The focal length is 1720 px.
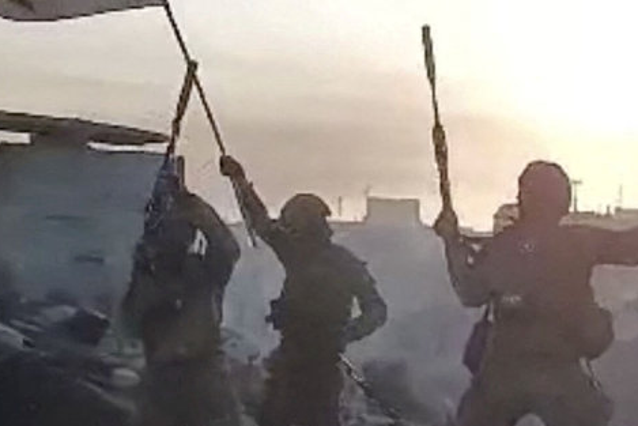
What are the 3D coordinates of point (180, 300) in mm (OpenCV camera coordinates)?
(-674, 423, 8354)

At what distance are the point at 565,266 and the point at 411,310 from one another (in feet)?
118

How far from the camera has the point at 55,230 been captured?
19.9 meters

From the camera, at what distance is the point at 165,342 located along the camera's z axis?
8.29 meters

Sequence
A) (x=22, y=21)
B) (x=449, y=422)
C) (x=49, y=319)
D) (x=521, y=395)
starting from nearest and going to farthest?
(x=521, y=395)
(x=22, y=21)
(x=49, y=319)
(x=449, y=422)

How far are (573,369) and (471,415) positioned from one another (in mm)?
509

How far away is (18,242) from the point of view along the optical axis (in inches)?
776

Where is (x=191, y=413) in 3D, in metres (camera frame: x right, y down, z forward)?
(-0.61, 0.96, 8.23)

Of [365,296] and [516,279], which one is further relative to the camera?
[365,296]

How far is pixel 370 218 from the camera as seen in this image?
5506 cm

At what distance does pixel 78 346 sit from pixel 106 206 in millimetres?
8383

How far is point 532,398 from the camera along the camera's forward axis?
757 cm

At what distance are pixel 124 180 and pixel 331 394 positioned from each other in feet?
37.1

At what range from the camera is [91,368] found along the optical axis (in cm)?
1145

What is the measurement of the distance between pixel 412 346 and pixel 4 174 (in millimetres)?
20710

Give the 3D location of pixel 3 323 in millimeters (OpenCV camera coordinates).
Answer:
(-2444, 853, 13298)

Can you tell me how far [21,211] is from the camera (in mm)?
19737

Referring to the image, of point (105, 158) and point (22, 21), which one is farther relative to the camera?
point (105, 158)

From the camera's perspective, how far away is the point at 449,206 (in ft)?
26.4

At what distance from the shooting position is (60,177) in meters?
20.2

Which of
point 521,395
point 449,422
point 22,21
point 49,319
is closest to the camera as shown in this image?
point 521,395

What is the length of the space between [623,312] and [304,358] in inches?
96.9
